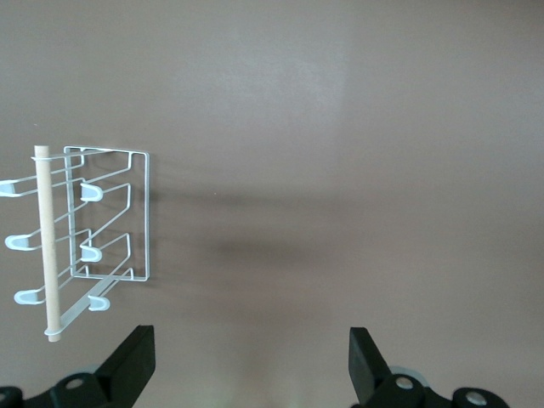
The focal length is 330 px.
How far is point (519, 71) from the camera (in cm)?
52.3
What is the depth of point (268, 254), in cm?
58.8
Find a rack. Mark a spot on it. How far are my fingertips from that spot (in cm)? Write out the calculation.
Where the fingertips would meet: at (254, 332), depth ≈ 16.4 cm
Rack: at (104, 178), depth ≈ 54.7 cm
Ahead = object depth - fingertip depth = 54.7 - 16.4 = 38.3 cm
Right of the fingertips ≈ -27.3 cm
Down from the fingertips ≈ -11.0 cm
Straight-line distance = sqrt(ahead^2 + right^2 + down^2) = sqrt(38.3^2 + (-27.3)^2 + (-11.0)^2) = 48.3 cm
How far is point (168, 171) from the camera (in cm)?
54.7
